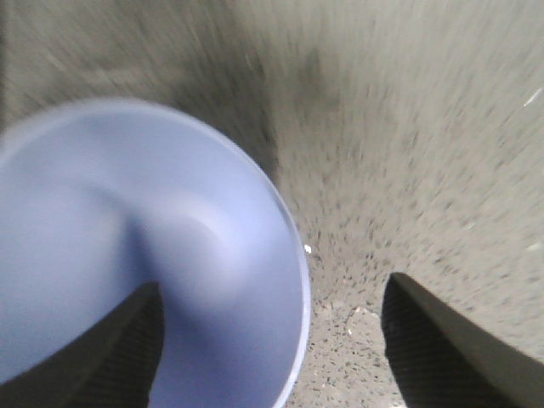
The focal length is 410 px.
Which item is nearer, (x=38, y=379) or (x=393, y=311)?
(x=38, y=379)

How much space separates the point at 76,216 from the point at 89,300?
4.5 cm

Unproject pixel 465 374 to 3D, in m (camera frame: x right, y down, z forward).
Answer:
(0.033, 0.031, 0.072)

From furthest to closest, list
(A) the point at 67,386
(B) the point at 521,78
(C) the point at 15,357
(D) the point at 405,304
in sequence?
(B) the point at 521,78 → (C) the point at 15,357 → (D) the point at 405,304 → (A) the point at 67,386

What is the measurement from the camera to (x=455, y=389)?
0.249 ft

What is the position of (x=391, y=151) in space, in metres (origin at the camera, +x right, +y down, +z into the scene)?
(0.063, -0.024, 0.227)

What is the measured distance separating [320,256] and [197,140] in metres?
0.096

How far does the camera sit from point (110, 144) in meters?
0.184

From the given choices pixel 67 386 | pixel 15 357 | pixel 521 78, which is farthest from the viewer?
pixel 521 78

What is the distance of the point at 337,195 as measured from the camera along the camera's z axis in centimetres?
22.8

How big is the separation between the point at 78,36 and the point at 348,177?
17.4cm

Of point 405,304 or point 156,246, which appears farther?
point 156,246

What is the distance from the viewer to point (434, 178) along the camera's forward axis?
0.224 meters

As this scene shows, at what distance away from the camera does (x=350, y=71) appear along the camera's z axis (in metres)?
0.230

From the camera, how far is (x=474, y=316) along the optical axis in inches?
8.63

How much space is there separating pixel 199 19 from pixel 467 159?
0.545 feet

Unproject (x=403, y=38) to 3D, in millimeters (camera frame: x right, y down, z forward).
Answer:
(70, -85, 228)

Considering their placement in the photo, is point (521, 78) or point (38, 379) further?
point (521, 78)

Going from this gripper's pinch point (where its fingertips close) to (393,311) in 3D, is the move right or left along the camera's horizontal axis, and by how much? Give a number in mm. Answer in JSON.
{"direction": "right", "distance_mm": 29}

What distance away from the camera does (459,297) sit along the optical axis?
0.723ft

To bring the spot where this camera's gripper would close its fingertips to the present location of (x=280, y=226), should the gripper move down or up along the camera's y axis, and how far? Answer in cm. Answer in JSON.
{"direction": "up", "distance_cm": 1.9}

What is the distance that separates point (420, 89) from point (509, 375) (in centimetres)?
18.5

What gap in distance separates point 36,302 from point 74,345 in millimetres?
138

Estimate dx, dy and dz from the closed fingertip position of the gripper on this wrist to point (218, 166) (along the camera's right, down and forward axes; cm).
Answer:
(-2.6, -4.5, 7.2)

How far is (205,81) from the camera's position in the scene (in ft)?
0.770

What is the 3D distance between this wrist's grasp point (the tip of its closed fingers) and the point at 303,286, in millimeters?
40

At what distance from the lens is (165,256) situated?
224 millimetres
